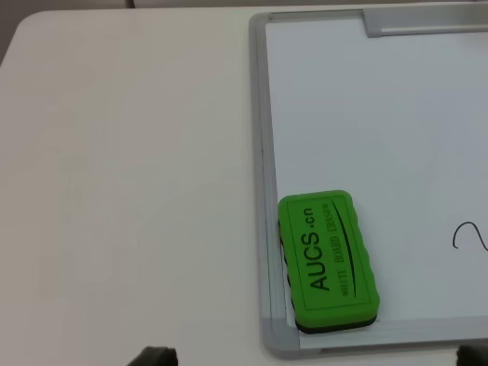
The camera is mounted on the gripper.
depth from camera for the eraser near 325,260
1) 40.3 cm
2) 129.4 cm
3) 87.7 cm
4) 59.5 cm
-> 1
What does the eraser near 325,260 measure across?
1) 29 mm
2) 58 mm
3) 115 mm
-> 2
